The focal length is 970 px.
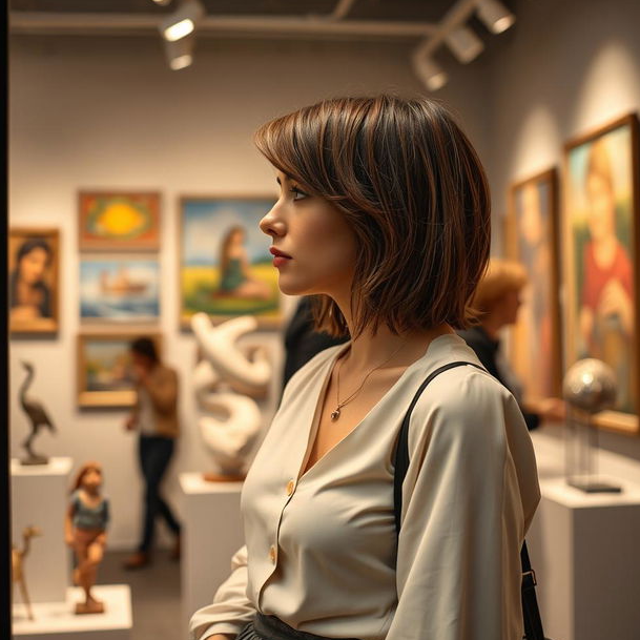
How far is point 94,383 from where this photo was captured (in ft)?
25.1

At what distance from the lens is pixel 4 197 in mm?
2794

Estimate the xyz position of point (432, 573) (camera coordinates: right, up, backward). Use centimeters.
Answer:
(15, -33, -127)

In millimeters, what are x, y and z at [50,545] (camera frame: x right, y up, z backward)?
(-1235, -1038, -4429)

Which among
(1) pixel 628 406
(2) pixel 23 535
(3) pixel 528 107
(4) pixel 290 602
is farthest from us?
(3) pixel 528 107

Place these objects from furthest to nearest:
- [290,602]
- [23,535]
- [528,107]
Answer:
[528,107]
[23,535]
[290,602]

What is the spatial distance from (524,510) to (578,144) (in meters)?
4.70

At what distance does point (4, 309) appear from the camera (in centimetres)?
283

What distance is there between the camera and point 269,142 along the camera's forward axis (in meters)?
1.50

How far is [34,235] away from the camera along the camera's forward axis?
7.60 meters

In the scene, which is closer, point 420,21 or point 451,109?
point 451,109

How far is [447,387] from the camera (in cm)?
129

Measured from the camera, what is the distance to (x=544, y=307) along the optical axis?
6.43 metres

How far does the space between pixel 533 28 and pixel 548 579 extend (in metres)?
3.99

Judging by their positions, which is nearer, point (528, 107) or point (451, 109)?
point (451, 109)

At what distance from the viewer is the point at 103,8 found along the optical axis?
7.47m

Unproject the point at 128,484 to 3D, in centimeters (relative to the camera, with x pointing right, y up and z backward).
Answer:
(-153, -132, -769)

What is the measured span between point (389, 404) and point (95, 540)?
10.3 ft

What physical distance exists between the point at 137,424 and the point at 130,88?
2672 mm

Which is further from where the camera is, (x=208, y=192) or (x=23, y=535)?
(x=208, y=192)

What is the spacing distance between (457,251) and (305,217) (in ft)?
0.79

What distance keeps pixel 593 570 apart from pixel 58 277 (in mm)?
4908

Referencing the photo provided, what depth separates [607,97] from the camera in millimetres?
5456
